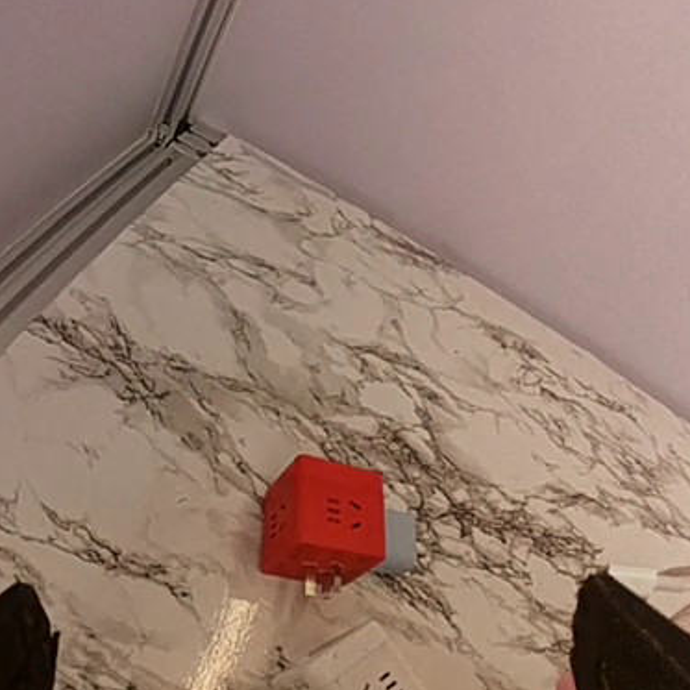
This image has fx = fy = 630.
The white plug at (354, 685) is, relative to the gripper in this image, on the right.
Sliding the white plug over to the red cube adapter would move it in the image in this vertical direction: up.
